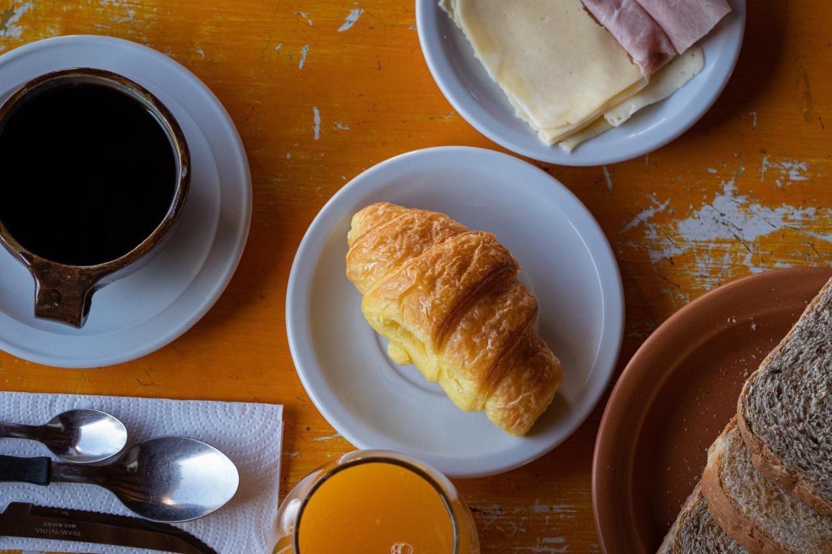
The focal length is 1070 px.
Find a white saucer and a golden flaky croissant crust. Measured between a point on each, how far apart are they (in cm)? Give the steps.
White saucer: pixel (546, 272), depth ≈ 52.5 cm
Golden flaky croissant crust: pixel (454, 312), depth ≈ 47.6 cm
Offset in the image plane ≈ 5.0 cm
Depth offset = 52.5 − 47.6 = 4.9 cm
Straight-line distance = √(offset in the image plane² + depth offset²) = √(5.0² + 4.9²) = 7.0 cm
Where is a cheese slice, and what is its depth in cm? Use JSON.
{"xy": [644, 97], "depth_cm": 53.1}
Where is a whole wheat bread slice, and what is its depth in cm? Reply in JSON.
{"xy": [697, 530], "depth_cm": 49.3}
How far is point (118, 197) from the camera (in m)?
0.481
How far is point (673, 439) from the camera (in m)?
0.510
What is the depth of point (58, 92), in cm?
47.5
